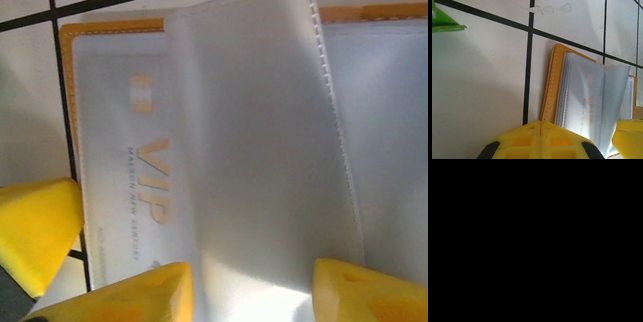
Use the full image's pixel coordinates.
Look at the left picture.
Input: What's the depth of the spot at pixel 298,202 in this frame? No need to be exact. Tell me briefly.
Output: Looks like 9cm.
Input: How far from the camera would you say the spot at pixel 77,205 is? No need to be exact. Tell me briefly.
Output: Estimated at 14cm.
Input: Given the spot at pixel 382,20 and the spot at pixel 116,131, return the one closer to the camera. Tell me briefly.
Output: The spot at pixel 382,20 is nearer the lens.
Input: What's the camera depth reading for the spot at pixel 92,217? No need to be exact. Tell me briefly.
Output: I'd say 13cm.
Input: What is the Euclidean distance between the spot at pixel 382,20 and the spot at pixel 298,202? No need to be exact. Tell me briefly.
Output: Best guess: 5cm.
